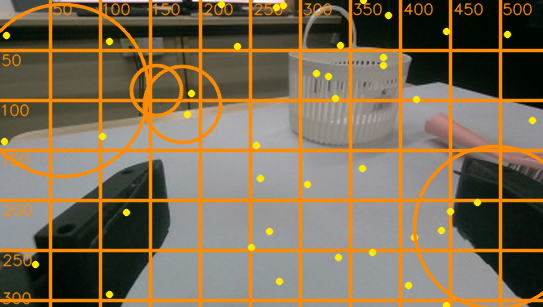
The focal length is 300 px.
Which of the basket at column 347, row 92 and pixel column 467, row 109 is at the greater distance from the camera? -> pixel column 467, row 109
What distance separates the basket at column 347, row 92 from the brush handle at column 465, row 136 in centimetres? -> 14.8 cm
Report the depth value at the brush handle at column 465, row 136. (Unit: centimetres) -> 34.1 cm
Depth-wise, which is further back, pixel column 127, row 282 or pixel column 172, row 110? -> pixel column 172, row 110
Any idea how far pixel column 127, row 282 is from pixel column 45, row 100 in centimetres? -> 149.4 cm
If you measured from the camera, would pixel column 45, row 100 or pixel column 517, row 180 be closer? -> pixel column 517, row 180
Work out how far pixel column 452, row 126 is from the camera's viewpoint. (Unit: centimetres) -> 35.5 cm
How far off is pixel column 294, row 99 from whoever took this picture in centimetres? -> 37.8 cm
